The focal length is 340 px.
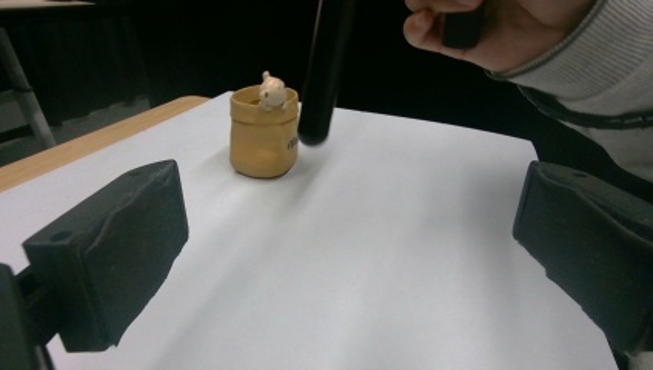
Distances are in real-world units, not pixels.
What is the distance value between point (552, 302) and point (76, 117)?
257.0 cm

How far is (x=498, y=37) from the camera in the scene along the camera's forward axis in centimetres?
22.4

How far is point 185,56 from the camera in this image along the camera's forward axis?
118.3cm

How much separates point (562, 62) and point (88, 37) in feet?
8.490

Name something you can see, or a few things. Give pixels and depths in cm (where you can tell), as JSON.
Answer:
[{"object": "black handle", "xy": [319, 79]}, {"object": "small tan cup", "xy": [264, 134], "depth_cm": 33.3}]

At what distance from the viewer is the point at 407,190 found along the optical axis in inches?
13.88

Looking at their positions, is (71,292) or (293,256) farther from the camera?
(293,256)

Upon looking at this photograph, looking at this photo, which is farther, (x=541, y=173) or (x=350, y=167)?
(x=350, y=167)

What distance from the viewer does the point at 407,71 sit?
710 mm

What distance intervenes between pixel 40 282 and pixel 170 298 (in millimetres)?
187

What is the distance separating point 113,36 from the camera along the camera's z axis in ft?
7.225

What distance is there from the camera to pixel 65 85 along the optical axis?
1.968 meters

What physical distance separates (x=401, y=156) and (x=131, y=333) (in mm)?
332

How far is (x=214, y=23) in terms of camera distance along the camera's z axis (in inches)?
41.26

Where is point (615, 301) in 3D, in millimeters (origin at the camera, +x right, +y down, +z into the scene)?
(56, 22, 64)

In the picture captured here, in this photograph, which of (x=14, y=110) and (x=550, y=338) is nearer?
(x=550, y=338)

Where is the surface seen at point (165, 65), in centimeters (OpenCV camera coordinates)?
(-61.4, -45.6, 126.5)

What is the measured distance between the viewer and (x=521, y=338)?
0.678ft
